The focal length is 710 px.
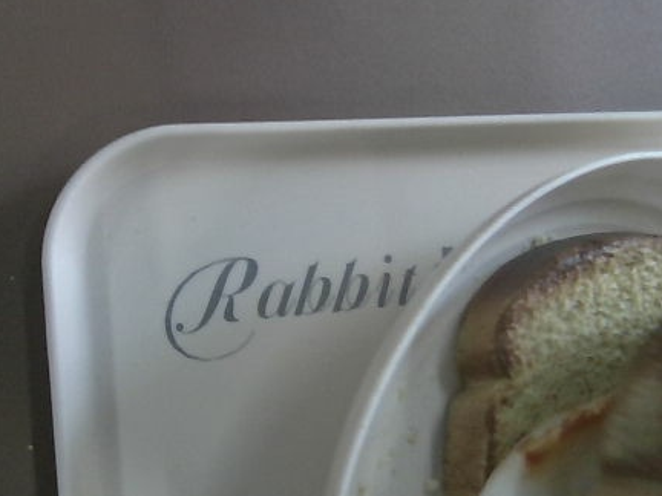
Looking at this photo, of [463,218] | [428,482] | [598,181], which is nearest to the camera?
[428,482]

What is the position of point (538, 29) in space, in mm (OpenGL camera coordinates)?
(65, 69, -228)

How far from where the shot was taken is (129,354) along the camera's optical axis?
0.617 ft

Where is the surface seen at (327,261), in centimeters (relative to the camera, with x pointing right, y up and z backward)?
(-0.1, -0.4, -20.5)

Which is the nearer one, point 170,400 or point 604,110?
point 170,400

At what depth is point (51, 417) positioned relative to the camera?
0.601 ft

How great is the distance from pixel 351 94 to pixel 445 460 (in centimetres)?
10.4

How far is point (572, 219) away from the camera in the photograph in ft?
0.652

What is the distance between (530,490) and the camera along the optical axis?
0.519ft

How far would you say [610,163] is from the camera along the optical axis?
0.195 m

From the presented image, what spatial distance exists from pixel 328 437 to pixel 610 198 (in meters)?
0.104

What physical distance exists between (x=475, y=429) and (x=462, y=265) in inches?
1.56

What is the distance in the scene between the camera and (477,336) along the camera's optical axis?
0.581 ft

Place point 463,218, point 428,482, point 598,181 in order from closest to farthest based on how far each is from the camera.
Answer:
point 428,482 → point 598,181 → point 463,218

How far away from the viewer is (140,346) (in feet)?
0.620

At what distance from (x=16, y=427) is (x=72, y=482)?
0.021 m

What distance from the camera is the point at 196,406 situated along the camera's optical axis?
194 mm

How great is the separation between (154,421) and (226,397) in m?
0.020

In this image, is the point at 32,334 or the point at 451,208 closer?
the point at 32,334

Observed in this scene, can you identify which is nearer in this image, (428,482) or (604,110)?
(428,482)

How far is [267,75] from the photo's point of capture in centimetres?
20.1

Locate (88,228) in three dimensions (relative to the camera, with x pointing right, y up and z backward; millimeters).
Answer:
(-63, 5, -181)

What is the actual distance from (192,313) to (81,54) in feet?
0.247
